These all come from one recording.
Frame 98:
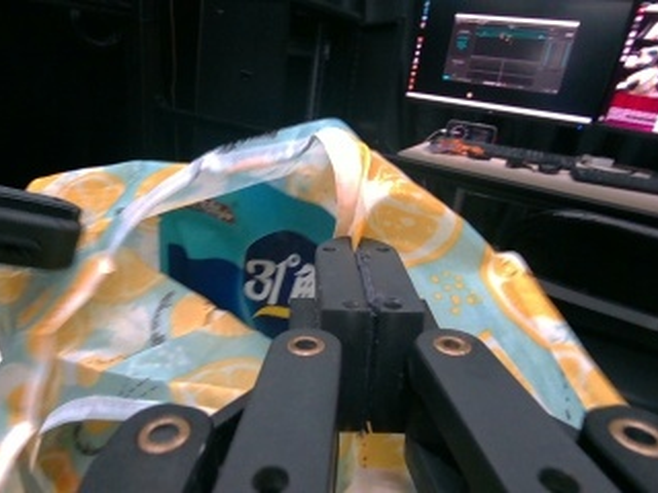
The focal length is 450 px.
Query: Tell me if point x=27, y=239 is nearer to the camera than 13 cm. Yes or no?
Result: No
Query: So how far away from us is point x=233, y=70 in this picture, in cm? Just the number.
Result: 151
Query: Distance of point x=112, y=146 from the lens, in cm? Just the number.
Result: 148
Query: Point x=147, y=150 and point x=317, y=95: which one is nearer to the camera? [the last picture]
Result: point x=147, y=150
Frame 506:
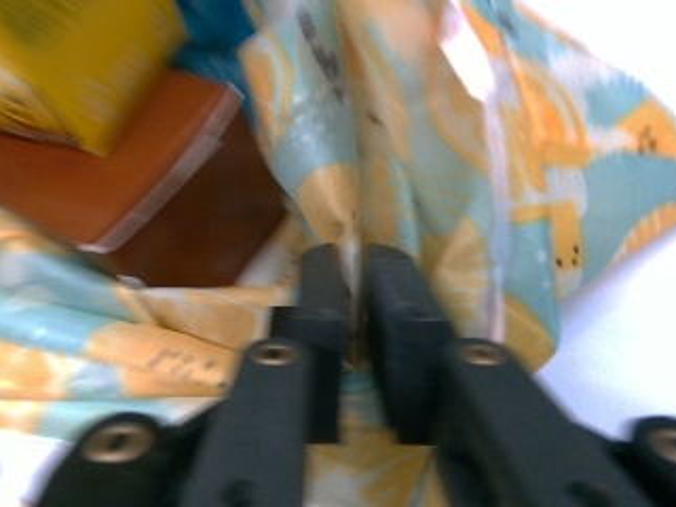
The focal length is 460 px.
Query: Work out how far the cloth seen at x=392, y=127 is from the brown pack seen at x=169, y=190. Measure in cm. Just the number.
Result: 5
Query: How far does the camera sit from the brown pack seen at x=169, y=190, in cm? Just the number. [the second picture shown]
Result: 10
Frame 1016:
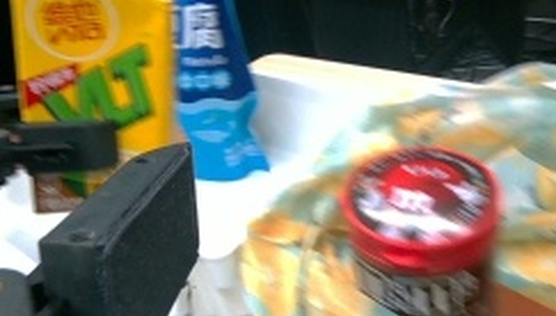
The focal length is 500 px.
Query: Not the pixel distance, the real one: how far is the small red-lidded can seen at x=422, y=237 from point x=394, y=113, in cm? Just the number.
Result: 12
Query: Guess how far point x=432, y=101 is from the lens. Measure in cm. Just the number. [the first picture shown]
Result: 164
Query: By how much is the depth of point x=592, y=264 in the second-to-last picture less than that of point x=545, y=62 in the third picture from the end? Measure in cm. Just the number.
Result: 133
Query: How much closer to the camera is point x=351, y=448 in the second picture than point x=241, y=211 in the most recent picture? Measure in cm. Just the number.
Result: 34
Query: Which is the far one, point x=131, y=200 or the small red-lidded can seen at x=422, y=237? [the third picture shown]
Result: small red-lidded can seen at x=422, y=237
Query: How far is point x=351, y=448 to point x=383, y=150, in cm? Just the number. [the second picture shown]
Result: 6
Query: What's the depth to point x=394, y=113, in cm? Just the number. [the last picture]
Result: 29
